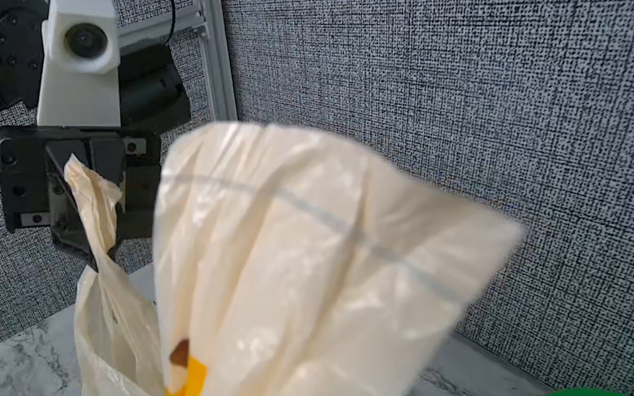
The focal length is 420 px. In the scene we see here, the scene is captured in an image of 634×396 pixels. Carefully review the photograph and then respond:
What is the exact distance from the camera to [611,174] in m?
0.476

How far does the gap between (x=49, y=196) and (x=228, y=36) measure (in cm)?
68.5

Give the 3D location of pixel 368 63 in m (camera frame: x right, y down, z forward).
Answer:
(0.058, -0.166, 0.630)

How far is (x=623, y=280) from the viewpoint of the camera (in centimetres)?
49.7

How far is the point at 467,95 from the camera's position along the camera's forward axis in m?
0.550

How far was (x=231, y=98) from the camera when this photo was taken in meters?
0.876

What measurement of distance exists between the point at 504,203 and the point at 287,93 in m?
0.376

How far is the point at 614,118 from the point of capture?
46.1 centimetres

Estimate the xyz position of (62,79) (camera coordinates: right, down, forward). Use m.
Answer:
(-0.131, -0.058, 0.199)

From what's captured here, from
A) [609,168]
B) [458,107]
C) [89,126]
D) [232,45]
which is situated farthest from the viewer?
[232,45]

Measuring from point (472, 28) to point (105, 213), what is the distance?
0.455 meters

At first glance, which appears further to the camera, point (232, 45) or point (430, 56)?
point (232, 45)

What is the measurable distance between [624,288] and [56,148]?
53.0 cm

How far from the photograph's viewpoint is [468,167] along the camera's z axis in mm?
574

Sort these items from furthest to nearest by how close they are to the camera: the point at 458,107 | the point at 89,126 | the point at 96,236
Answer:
the point at 458,107, the point at 89,126, the point at 96,236

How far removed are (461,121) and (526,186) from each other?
0.315 feet

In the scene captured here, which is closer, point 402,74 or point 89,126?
point 89,126

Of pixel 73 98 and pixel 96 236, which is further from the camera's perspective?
pixel 73 98

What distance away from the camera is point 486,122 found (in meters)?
0.544

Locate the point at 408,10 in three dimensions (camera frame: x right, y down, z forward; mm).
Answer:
(96, -200, 566)

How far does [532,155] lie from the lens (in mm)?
520

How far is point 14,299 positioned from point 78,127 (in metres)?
0.646

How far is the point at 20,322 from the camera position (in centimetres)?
67.9
